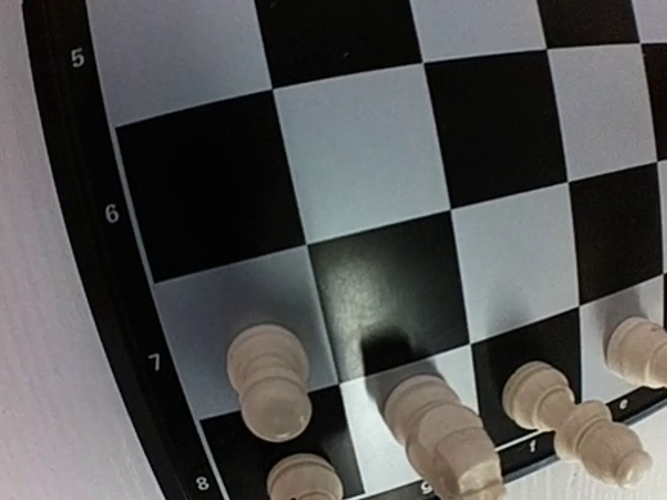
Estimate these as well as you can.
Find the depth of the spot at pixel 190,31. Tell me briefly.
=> Around 9.3 centimetres.
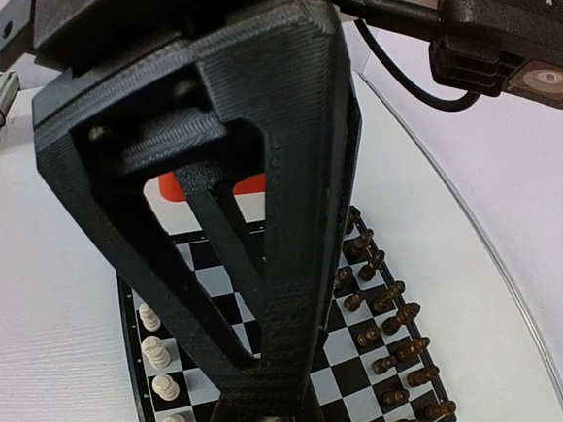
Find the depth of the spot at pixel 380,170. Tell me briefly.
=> Around 49.3 centimetres.
